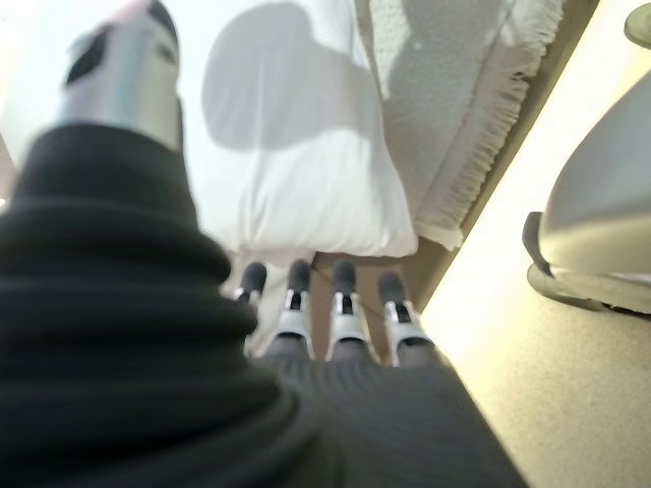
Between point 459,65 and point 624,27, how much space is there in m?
0.348

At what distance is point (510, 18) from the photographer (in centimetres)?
37.0

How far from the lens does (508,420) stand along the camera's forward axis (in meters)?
0.496

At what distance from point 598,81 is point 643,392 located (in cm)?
44.3

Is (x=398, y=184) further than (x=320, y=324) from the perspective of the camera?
No

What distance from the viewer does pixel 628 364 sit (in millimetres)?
432

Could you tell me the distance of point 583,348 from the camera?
0.463 metres

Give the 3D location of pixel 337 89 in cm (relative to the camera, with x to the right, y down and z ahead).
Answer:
(3.5, -13.4, 32.4)

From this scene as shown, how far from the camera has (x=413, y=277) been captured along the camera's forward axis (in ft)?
1.380

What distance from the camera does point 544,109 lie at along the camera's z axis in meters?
0.424

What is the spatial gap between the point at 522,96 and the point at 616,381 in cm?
39.6

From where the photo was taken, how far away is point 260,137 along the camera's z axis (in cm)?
33.4

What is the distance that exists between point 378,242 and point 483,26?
0.272 m

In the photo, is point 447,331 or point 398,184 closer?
point 398,184

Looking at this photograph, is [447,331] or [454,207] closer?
[454,207]

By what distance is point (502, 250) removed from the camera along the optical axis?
1.759 ft

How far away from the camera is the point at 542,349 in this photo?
48.9 centimetres

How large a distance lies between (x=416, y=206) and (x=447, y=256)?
0.288 ft

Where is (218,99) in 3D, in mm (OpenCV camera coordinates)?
(-93, -139, 359)

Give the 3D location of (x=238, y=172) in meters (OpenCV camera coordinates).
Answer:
(-0.068, -0.055, 0.342)

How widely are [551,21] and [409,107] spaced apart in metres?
0.183
